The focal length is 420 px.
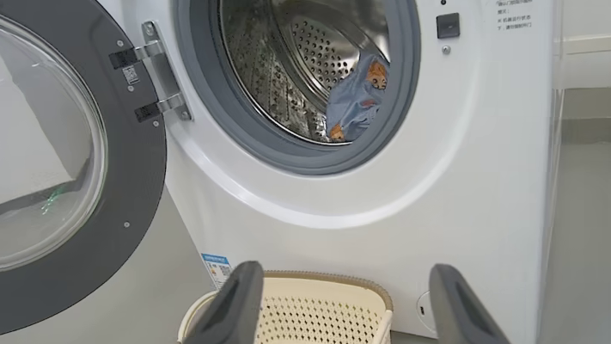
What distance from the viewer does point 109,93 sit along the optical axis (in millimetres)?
537

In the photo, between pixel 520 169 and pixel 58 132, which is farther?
pixel 58 132

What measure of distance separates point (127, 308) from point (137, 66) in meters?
0.56

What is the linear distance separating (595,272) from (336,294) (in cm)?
42.2

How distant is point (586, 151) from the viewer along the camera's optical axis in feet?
3.29

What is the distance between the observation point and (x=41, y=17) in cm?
47.9

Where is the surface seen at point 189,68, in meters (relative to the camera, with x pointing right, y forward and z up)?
(-0.152, 0.577, 0.135)

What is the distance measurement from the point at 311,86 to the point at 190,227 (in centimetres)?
32.2

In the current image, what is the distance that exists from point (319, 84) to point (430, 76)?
34.8 centimetres

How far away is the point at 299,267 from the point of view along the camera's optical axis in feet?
2.12

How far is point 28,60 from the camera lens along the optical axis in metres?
0.47

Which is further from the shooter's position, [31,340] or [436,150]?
[31,340]

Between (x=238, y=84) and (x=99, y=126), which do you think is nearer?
(x=99, y=126)

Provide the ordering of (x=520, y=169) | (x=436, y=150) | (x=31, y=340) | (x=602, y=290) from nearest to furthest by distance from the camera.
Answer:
(x=520, y=169)
(x=436, y=150)
(x=602, y=290)
(x=31, y=340)

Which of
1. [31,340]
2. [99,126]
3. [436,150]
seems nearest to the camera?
[436,150]

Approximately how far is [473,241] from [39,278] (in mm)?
516

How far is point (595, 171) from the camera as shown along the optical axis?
91.0 cm

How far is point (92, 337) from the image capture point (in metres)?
0.83

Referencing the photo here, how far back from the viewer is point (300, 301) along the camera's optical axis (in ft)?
2.11

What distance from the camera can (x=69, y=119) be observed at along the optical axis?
1.661 ft

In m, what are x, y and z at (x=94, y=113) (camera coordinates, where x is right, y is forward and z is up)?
(-0.252, 0.524, 0.068)

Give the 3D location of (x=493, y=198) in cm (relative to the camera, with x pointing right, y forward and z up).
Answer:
(19.9, 43.4, -2.8)

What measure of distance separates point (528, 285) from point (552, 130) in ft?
0.61
